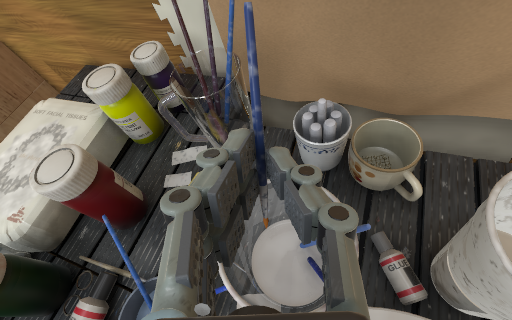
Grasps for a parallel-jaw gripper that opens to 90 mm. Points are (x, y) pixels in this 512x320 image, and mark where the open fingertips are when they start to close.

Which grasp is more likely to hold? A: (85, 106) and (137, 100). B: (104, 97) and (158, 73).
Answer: A

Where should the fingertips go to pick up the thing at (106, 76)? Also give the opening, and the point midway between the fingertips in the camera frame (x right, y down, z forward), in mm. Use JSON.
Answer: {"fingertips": [[91, 110], [138, 77]], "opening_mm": 84, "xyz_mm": [-210, -100, 385]}

